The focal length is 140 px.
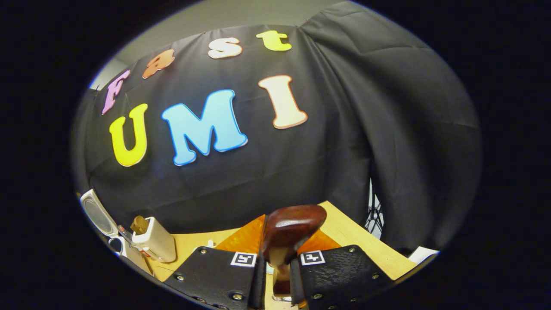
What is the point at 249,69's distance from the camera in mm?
558

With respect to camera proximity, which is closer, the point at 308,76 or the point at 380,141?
the point at 380,141

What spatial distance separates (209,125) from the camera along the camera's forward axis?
1.786 feet

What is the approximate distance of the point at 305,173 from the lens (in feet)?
2.151

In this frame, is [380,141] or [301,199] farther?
[301,199]

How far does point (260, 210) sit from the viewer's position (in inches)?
25.15

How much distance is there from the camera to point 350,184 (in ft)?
2.138

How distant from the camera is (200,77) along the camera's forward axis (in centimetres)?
49.3

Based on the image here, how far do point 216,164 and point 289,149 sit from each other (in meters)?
0.337

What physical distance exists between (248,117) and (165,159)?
455 mm

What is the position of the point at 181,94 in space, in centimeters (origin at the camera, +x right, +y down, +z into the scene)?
(-45.0, -34.1, 47.8)

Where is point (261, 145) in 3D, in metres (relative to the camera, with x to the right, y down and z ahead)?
(-0.064, -0.062, 0.611)

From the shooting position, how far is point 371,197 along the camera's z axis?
0.674 meters

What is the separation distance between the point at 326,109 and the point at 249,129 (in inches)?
16.27

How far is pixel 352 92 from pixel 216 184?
84.7 cm

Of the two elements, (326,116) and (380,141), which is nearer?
(380,141)

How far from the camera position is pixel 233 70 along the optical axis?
0.537m
